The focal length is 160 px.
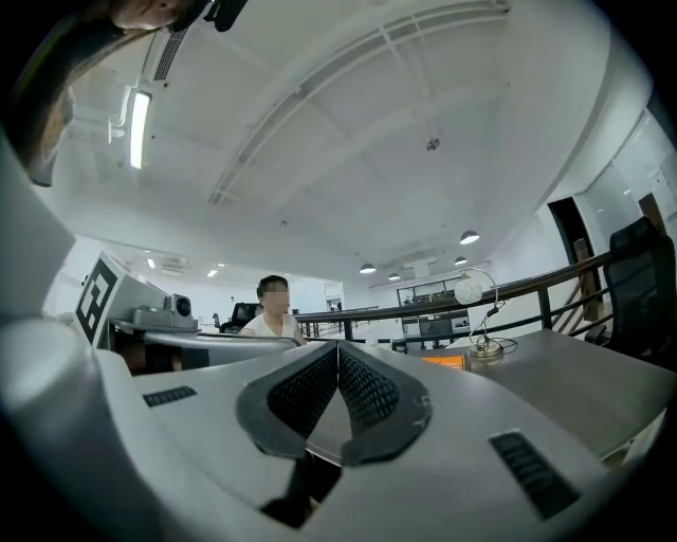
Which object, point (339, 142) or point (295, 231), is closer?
point (339, 142)

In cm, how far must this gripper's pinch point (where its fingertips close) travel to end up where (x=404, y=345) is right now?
75.1

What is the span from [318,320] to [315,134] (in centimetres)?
264.9

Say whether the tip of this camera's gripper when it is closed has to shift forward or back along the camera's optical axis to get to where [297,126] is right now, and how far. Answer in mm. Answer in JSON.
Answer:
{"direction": "forward", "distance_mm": 1775}

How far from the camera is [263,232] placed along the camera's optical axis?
3.71m

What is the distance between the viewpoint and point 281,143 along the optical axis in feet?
6.86

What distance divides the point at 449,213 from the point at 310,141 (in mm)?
3914

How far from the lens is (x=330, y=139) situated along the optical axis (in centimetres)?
217.0

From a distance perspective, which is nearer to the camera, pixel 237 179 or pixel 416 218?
pixel 237 179

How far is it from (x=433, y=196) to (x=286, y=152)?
10.986 feet

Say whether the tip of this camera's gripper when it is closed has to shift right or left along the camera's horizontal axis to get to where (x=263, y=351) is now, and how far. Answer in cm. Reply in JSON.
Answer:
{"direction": "left", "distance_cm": 4.1}

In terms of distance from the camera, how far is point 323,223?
4307 millimetres

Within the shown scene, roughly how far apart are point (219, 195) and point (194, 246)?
123.1 cm

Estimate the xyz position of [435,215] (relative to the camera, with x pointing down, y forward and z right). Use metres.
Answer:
(-1.482, 3.984, 2.635)

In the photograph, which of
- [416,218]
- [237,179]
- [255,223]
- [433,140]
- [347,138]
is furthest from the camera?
[416,218]

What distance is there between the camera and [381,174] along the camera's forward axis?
9.581ft

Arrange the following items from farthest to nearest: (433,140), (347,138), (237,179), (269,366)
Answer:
(237,179)
(347,138)
(433,140)
(269,366)

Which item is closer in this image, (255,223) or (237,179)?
(237,179)

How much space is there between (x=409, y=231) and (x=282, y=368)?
5.31m

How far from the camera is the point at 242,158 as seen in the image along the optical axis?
2.04 metres

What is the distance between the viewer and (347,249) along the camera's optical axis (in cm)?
552.1

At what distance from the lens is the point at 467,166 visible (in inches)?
97.47

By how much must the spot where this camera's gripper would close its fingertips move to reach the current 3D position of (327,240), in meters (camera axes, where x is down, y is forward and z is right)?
(-0.917, 4.837, -0.413)

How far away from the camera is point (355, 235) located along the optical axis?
16.103 feet

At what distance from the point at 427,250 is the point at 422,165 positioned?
11.782 ft

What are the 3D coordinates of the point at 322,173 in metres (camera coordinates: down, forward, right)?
(-1.825, 2.794, -0.358)

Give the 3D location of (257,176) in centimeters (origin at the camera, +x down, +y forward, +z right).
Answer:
(-174.2, 258.7, -157.2)
